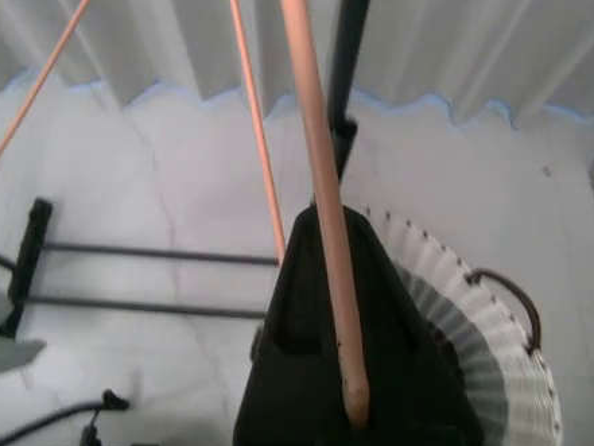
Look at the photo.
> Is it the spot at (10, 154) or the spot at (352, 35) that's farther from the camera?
the spot at (10, 154)
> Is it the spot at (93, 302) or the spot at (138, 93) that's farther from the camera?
the spot at (138, 93)
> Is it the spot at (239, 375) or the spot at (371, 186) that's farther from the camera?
the spot at (371, 186)
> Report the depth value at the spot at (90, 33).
108 cm
